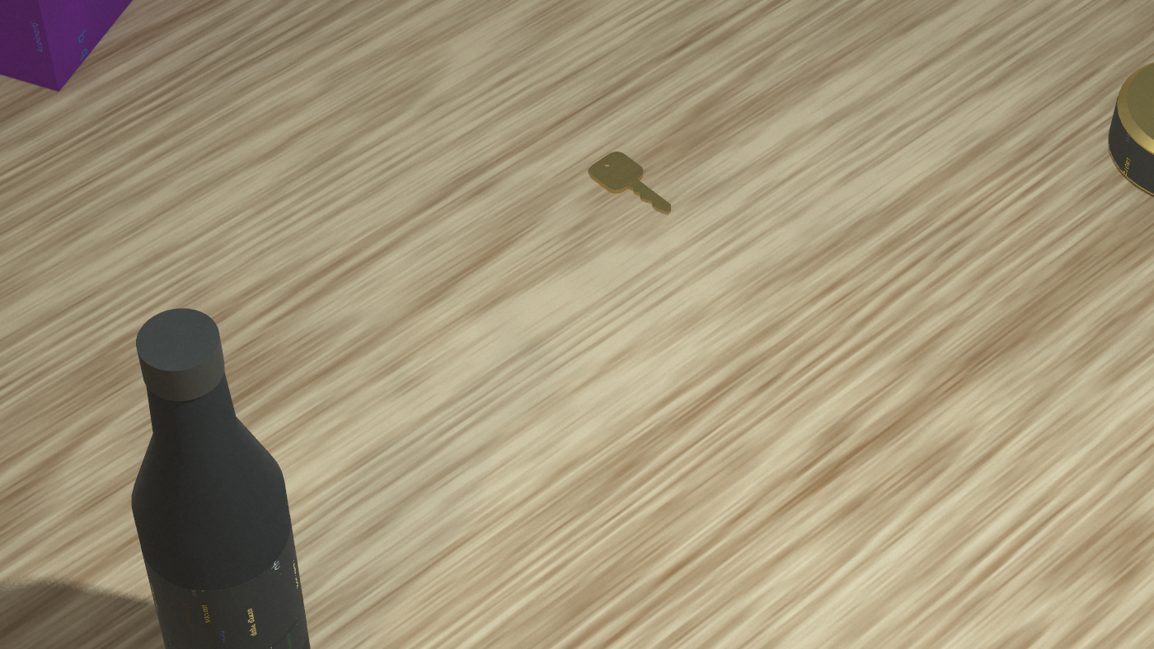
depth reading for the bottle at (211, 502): 85.3 cm
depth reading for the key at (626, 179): 118.9 cm
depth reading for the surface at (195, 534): 85.9 cm
